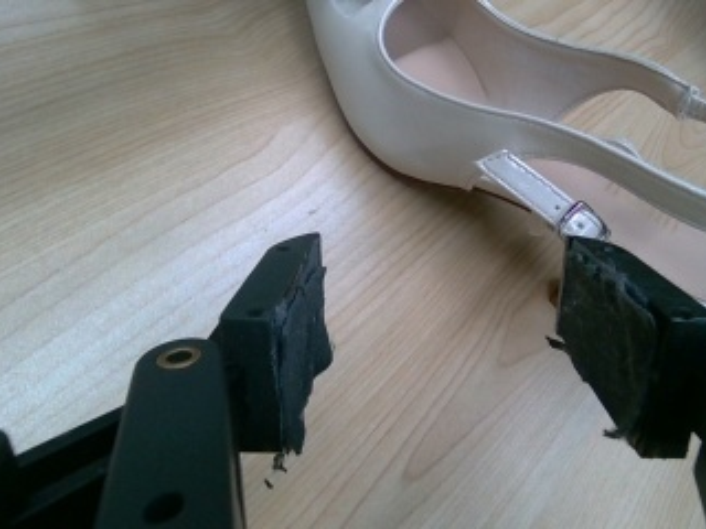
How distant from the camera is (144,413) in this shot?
0.061 meters

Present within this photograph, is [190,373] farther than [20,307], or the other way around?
[20,307]

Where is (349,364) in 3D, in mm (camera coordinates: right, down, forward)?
(-1, 36, 172)

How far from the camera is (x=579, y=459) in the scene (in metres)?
0.185

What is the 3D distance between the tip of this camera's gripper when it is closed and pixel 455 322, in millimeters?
82

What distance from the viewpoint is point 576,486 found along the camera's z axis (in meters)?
0.181

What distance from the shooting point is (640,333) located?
0.242 feet

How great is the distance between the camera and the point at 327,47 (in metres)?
0.196

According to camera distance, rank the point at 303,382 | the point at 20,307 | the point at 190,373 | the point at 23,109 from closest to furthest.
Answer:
the point at 190,373 → the point at 303,382 → the point at 20,307 → the point at 23,109

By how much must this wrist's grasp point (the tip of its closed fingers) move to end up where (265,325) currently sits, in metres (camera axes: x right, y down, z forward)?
(-0.033, 0.002, -0.039)

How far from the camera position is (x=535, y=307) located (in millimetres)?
204

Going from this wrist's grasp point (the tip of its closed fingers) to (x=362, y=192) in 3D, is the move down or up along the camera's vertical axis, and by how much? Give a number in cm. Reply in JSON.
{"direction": "up", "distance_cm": 3.7}

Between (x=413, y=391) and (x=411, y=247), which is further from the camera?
(x=411, y=247)

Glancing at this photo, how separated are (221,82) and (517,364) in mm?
166

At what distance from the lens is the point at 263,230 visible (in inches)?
7.12

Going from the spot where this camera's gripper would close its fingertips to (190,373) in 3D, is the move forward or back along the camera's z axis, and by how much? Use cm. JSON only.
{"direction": "back", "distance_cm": 4.4}

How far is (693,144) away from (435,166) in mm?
216

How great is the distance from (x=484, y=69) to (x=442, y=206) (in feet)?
0.223

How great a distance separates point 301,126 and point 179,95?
0.155ft

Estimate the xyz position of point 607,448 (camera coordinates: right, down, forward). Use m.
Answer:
(0.106, 0.077, 0.190)

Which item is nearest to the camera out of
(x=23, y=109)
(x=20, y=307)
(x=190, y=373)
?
(x=190, y=373)

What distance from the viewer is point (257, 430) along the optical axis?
78 millimetres

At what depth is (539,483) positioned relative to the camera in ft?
0.579

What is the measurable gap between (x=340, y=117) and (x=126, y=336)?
12.0cm

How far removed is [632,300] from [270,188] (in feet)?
0.461

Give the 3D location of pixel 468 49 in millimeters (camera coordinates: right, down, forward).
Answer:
(54, -101, 219)

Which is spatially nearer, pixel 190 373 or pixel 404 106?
pixel 190 373
